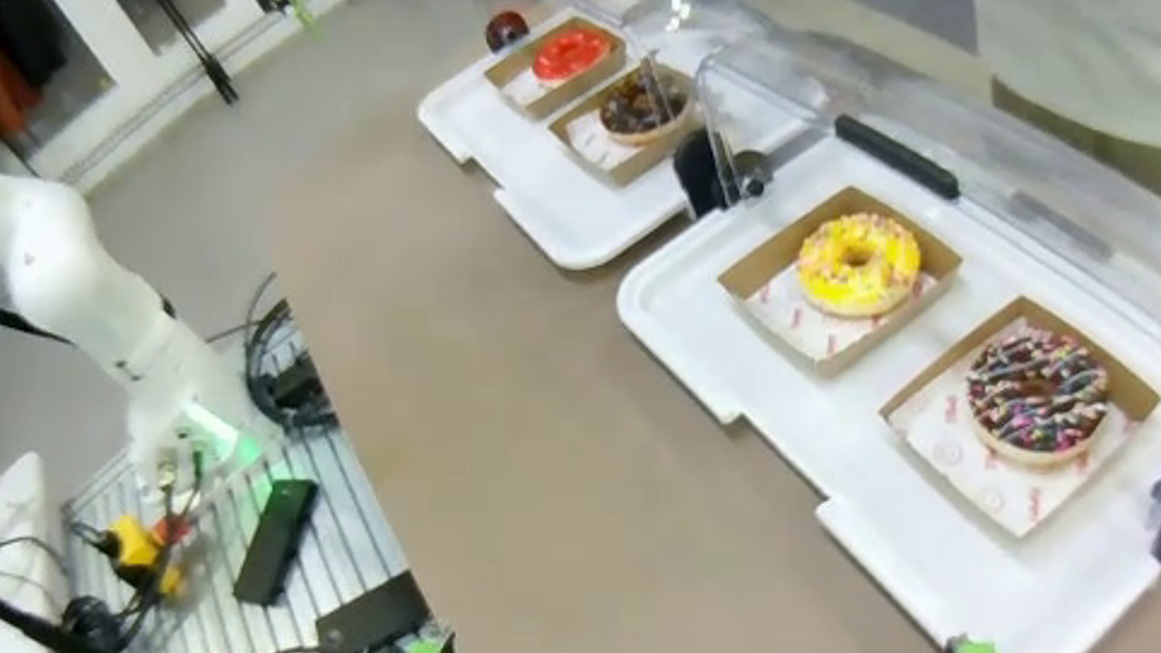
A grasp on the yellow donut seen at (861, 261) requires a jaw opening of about 3.6 in.
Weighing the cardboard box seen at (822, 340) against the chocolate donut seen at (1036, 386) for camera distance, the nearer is the chocolate donut.
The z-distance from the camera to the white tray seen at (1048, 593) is 18.7 in.
